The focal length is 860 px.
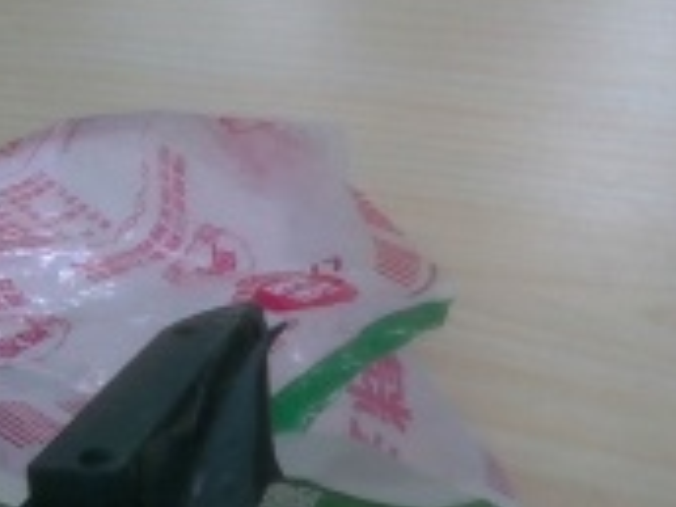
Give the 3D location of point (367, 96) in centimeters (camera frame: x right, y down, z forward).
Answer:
(1.4, -6.5, 36.3)

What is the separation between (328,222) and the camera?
17.6 cm

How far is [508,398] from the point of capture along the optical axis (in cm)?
22.6

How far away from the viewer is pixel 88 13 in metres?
0.473

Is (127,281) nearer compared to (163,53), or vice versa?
(127,281)

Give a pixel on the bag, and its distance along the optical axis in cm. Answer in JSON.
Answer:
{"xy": [84, 273], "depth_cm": 18.9}

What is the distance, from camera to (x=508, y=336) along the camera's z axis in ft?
0.801

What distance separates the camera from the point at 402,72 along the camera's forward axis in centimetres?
37.4

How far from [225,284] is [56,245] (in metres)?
0.047

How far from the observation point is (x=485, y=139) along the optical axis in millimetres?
323

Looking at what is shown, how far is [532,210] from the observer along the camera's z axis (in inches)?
11.29

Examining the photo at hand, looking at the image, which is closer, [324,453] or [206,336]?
[206,336]

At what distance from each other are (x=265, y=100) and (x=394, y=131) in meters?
0.066

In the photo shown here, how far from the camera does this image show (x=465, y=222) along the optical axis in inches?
11.33

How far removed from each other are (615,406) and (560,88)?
0.169 m

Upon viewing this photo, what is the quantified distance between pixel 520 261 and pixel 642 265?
38 millimetres

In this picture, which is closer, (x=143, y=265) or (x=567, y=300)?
(x=143, y=265)

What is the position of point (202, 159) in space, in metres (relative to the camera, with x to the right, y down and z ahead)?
(-0.028, -0.020, 0.194)
